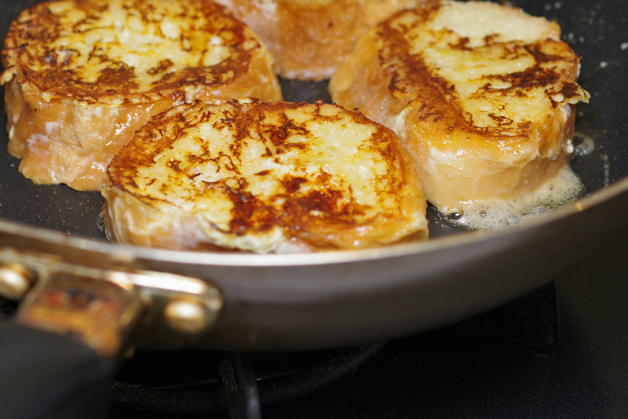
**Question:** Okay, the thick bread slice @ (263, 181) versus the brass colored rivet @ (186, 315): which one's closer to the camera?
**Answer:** the brass colored rivet

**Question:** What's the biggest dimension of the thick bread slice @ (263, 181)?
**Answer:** 92 mm

